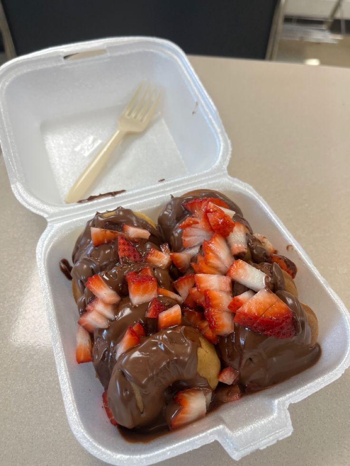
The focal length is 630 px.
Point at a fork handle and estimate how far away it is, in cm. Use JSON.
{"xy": [93, 169], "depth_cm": 57.7}
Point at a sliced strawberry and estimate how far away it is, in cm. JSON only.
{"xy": [255, 308], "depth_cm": 38.9}
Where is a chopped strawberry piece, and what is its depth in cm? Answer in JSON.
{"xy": [188, 407], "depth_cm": 38.5}
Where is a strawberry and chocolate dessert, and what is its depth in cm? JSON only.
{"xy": [185, 311], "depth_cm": 41.4}
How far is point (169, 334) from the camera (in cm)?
38.3
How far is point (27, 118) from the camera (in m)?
0.59
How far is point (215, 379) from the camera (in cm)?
40.2
